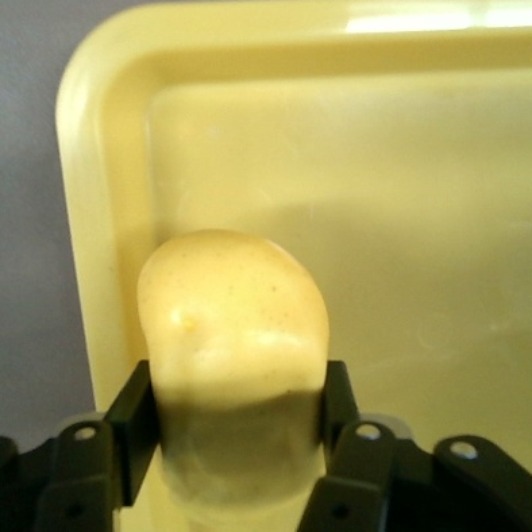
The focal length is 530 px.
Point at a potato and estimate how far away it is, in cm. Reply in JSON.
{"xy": [231, 343], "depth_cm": 13.4}
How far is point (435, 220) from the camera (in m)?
0.212
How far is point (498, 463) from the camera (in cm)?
10.4
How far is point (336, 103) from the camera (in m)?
0.201
